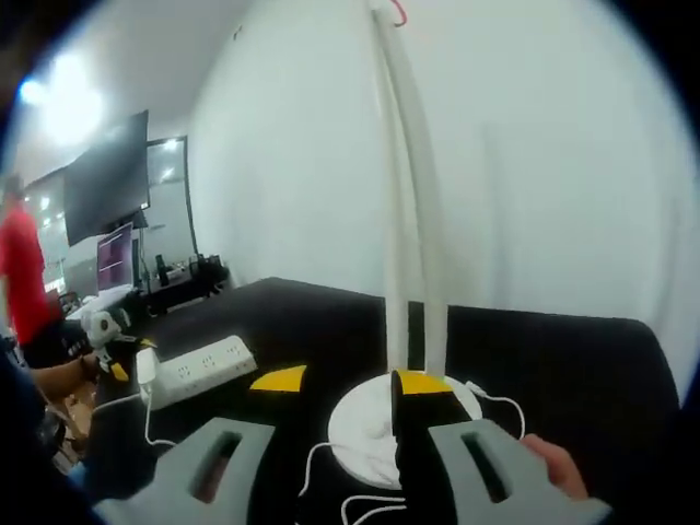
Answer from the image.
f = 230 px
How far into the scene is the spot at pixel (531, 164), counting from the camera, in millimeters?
around 258 mm
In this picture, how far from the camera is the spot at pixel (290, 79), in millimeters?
around 577 mm
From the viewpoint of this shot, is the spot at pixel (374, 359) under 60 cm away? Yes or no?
yes
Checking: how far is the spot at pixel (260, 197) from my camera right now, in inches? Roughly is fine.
around 34 in
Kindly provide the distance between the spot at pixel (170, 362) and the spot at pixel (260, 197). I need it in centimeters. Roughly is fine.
around 74 cm
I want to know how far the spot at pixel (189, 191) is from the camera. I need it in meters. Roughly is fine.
around 2.12 m
